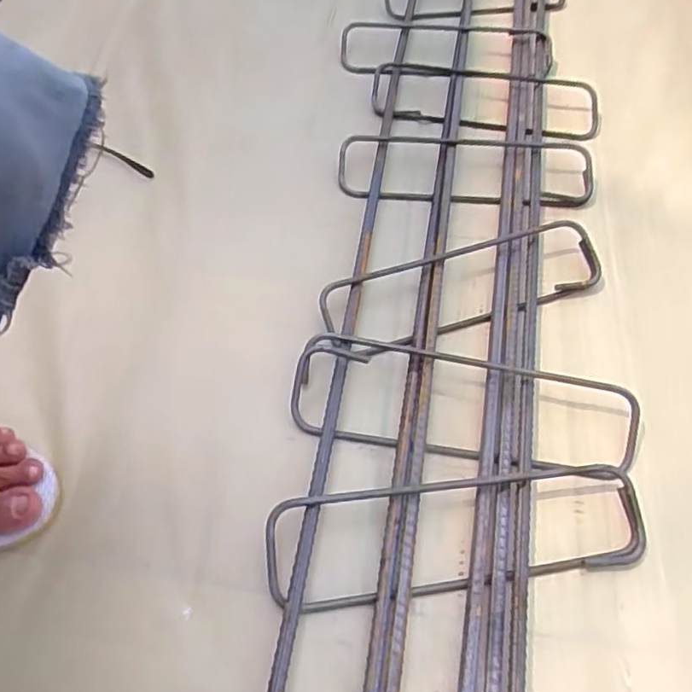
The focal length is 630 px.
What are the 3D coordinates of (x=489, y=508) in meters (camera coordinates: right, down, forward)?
(0.117, 0.132, 0.515)

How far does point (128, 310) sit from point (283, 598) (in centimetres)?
32.4

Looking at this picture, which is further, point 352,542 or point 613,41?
point 613,41

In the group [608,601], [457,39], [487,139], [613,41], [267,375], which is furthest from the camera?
[613,41]

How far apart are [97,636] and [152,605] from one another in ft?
0.14

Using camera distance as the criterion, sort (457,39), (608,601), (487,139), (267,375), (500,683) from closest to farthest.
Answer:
(500,683), (608,601), (267,375), (487,139), (457,39)

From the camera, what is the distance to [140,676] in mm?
449

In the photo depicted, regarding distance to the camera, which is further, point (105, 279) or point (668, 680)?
point (105, 279)

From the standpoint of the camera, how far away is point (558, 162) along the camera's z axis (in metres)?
0.82

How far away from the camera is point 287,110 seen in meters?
0.87

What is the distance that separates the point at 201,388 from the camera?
1.948 ft

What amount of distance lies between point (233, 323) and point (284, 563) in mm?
246

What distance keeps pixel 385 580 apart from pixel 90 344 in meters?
0.36

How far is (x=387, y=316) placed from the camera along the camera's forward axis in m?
0.65

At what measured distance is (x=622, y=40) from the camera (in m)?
1.09

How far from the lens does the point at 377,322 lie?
25.60 inches

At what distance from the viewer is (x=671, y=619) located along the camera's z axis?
1.634 ft

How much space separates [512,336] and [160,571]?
0.39 metres

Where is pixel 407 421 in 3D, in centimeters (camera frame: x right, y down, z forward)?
(5.5, 6.8, 56.2)

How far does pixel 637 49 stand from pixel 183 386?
39.43 inches

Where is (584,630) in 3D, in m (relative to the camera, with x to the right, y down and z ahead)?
(0.184, 0.218, 0.487)

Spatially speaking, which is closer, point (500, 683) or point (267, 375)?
point (500, 683)

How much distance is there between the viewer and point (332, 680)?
1.502ft
